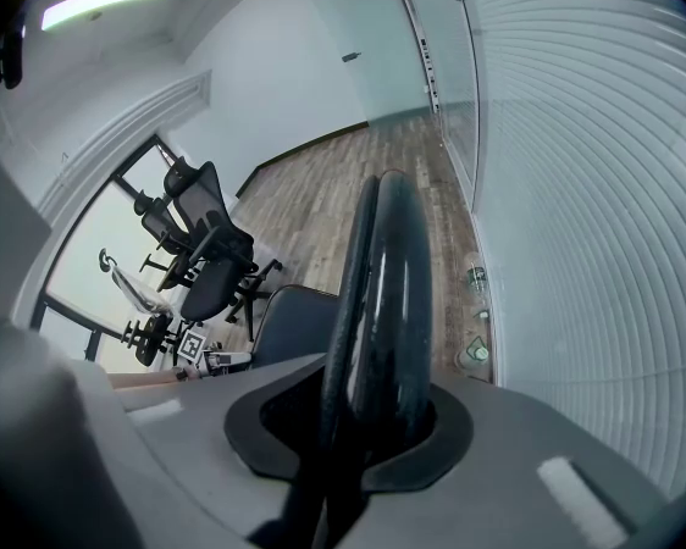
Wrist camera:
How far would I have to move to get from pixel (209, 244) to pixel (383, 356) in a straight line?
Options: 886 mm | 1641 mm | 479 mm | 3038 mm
886 mm
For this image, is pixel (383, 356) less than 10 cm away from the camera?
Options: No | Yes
Yes
